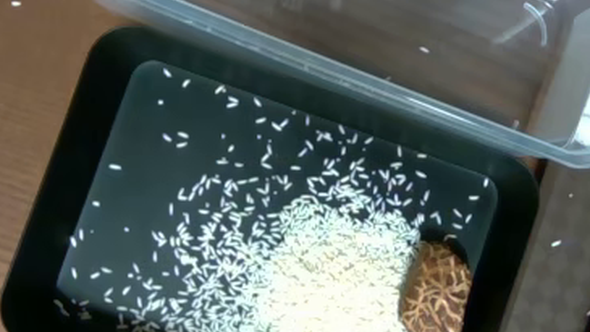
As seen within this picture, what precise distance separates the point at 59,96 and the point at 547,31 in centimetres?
31.8

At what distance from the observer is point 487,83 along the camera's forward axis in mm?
338

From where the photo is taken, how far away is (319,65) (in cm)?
24.2

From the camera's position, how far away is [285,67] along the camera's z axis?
29.9 cm

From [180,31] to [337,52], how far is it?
97 millimetres

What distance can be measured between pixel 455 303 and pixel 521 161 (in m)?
0.095

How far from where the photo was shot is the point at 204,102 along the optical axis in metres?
0.339

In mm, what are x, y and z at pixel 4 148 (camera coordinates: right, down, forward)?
(-177, -10, 342)

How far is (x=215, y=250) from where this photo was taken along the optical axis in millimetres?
333

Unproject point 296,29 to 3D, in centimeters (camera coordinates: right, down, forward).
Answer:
(0.2, -8.7, 34.2)

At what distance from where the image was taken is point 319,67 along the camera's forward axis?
9.51 inches

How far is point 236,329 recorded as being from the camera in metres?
0.329

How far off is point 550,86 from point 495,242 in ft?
0.352

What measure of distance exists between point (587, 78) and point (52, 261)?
12.95 inches

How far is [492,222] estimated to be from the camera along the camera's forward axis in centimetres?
33.0

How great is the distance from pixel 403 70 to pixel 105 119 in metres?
0.187

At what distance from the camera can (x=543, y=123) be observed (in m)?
0.313

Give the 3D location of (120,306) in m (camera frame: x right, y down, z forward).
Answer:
(-0.106, 0.087, 0.332)
